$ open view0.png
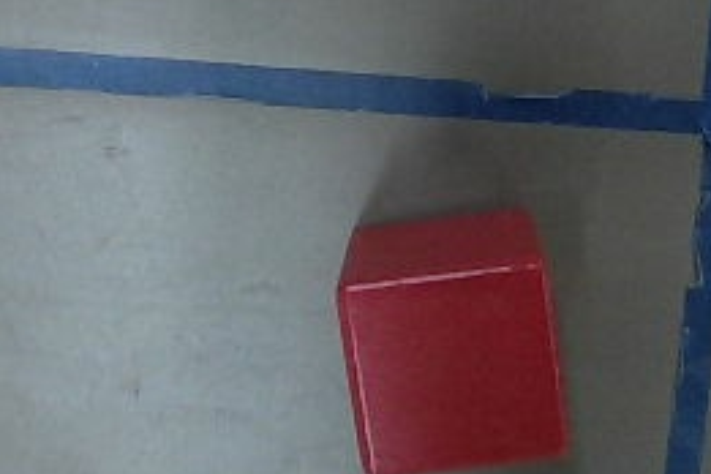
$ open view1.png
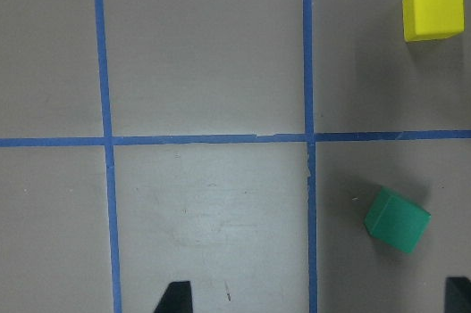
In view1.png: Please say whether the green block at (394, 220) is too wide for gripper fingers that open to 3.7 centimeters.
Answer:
Yep
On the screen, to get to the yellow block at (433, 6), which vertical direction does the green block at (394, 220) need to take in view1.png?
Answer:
Up
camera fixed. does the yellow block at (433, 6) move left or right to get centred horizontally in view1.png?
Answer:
Left
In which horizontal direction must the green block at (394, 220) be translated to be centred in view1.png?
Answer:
Left
